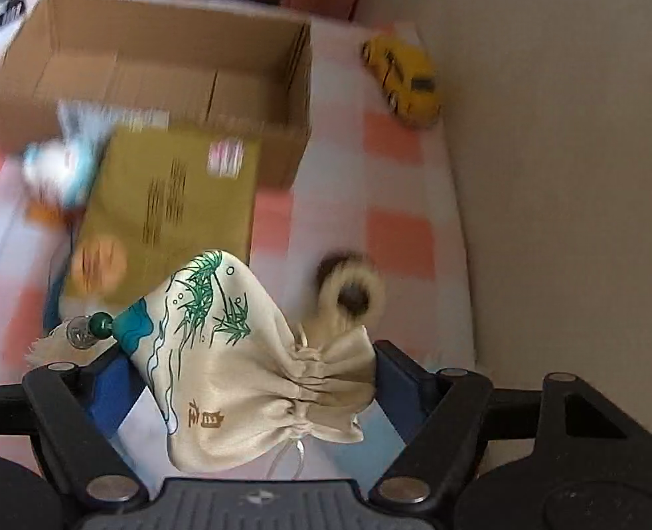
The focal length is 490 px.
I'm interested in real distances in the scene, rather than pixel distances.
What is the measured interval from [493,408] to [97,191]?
244 millimetres

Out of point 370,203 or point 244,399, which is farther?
point 370,203

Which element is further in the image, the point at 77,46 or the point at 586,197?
the point at 77,46

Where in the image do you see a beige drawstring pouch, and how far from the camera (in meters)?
(251, 360), 0.124 meters

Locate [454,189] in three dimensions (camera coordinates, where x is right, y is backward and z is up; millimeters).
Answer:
(112, -418, 63)

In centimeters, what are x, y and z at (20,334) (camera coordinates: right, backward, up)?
(-18.5, -26.2, -4.6)

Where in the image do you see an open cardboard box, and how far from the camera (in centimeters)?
(158, 75), 38.8 centimeters

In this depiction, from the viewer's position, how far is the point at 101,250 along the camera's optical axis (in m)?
0.241

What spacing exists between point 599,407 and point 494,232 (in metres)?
0.289

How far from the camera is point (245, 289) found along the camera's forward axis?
12.7cm

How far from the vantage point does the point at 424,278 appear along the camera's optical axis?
14.19 inches

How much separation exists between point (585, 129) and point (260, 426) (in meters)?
0.251

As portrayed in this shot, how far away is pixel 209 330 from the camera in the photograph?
121 millimetres

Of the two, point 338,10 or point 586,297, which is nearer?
point 586,297

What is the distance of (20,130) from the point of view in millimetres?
289

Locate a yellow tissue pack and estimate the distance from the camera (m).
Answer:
(171,201), 0.266 m

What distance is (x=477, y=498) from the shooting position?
0.187 feet

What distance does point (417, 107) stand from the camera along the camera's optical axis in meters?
0.432

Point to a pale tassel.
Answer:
[55, 347]

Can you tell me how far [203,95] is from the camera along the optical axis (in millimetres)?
390

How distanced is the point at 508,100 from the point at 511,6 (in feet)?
0.276
